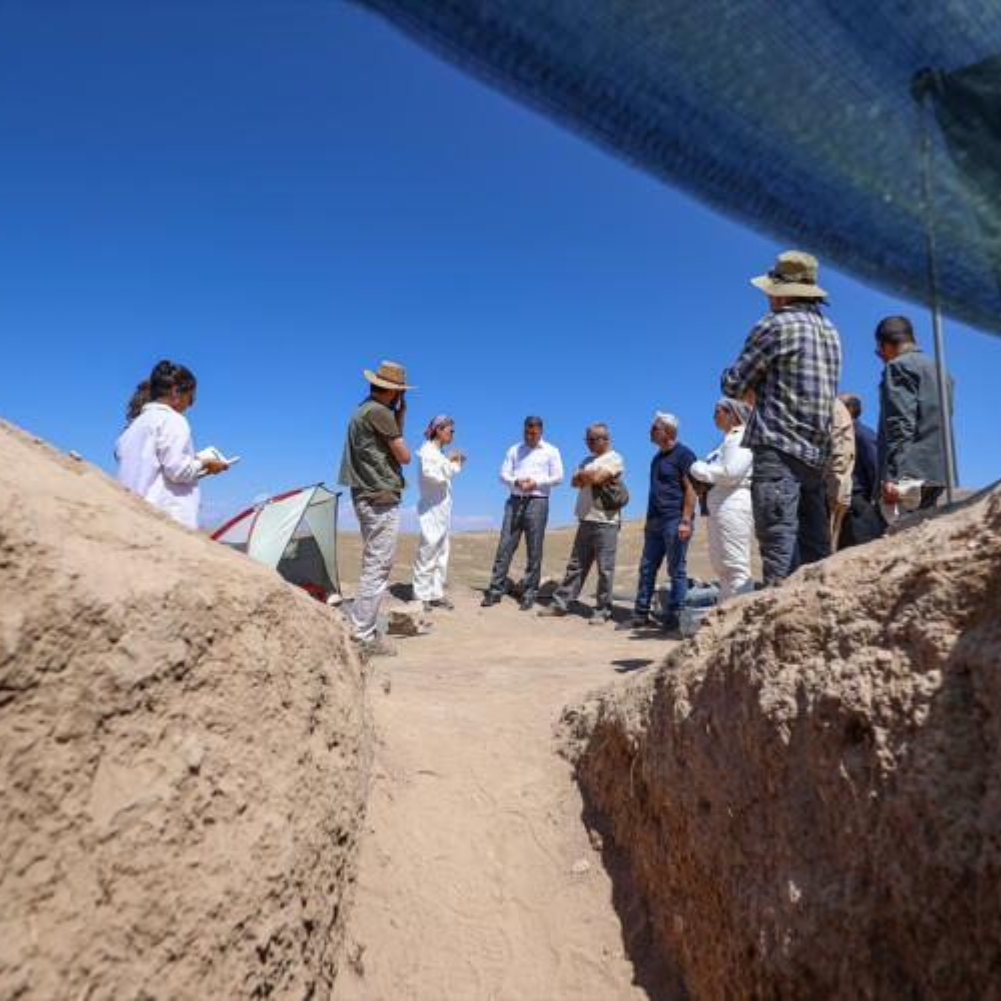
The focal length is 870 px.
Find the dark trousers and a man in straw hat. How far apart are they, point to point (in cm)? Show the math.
Dark trousers: pixel (787, 511), depth ≈ 496.1 cm
Man in straw hat: pixel (789, 411), depth ≈ 486.0 cm
Offset across the image ≈ 56.3 cm
Depth offset = 496.1 - 486.0 = 10.1 cm
Straight-line distance = √(offset across the image² + depth offset²) = √(56.3² + 10.1²) = 57.2 cm
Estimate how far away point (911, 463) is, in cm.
503.0
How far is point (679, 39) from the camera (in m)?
2.464
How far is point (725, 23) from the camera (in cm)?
243.2
